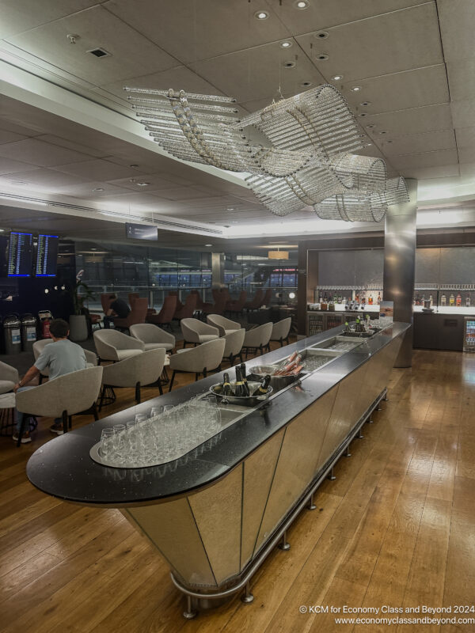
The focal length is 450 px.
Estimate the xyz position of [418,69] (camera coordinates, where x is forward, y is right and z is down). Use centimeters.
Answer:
(379, 152, -208)

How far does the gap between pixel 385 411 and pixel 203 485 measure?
4.69 metres

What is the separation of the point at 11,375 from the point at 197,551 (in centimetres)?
402

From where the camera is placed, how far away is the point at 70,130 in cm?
436

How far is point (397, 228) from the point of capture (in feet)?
27.8

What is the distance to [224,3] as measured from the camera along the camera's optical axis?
284cm

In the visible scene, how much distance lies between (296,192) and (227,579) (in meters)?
2.76

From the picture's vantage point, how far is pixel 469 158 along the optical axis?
6645 millimetres

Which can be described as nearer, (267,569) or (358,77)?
(267,569)

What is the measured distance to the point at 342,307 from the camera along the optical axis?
1216 cm

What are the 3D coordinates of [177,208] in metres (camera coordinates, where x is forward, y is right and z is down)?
(10.09, -1.34, -2.43)

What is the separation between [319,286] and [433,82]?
8759 millimetres

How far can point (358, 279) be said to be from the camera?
1222cm

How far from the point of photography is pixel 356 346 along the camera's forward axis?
5.05 m

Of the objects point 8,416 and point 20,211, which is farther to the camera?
point 20,211

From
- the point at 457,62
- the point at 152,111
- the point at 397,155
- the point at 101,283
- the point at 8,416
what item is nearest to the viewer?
the point at 152,111

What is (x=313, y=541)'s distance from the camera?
3.00 metres

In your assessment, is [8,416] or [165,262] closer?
[8,416]

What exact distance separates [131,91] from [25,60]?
187 cm

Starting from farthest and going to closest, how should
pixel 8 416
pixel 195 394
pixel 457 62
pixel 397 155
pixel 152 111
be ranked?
pixel 397 155
pixel 8 416
pixel 457 62
pixel 195 394
pixel 152 111

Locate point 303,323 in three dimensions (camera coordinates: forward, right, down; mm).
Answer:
(12422, 1827, 186)

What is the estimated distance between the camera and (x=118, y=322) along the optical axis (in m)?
11.1

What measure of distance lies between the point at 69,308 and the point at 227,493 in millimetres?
11521
